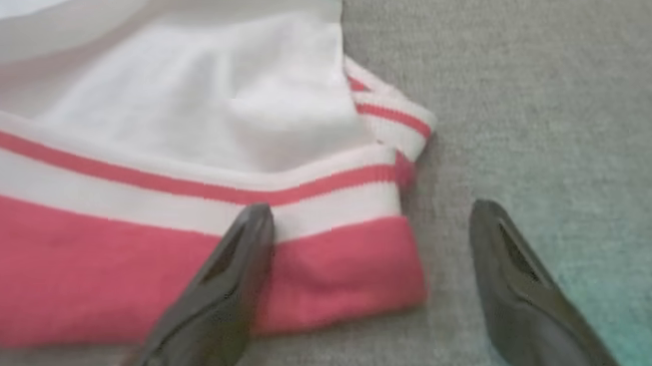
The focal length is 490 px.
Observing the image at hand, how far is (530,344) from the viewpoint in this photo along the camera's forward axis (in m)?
0.074

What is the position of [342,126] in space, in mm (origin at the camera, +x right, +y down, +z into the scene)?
(4, -13, 110)

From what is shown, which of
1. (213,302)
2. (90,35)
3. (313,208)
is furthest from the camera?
(90,35)

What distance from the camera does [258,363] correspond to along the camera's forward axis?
0.090 m

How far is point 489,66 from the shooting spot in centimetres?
13.2

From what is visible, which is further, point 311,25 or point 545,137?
point 311,25

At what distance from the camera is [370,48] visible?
143mm

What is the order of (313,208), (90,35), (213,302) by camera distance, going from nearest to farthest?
(213,302) → (313,208) → (90,35)

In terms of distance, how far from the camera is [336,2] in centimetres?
15.4

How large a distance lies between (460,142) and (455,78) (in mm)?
24

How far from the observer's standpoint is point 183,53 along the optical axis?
13.1 centimetres

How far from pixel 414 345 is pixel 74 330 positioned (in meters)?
0.063

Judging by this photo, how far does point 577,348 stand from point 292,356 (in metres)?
0.048

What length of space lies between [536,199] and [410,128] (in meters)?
0.032

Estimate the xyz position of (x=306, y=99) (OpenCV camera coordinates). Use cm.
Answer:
(-0.5, -2.0, 11.8)

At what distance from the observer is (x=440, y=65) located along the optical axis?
0.135 metres

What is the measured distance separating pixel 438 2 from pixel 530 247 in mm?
97

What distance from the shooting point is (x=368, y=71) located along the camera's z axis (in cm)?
13.6

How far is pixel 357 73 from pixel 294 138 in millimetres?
30

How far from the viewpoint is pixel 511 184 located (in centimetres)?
10.6

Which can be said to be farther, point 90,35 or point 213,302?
point 90,35

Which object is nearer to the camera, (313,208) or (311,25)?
(313,208)

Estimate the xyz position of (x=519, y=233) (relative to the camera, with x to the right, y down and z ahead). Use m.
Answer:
(0.037, 0.010, 0.091)
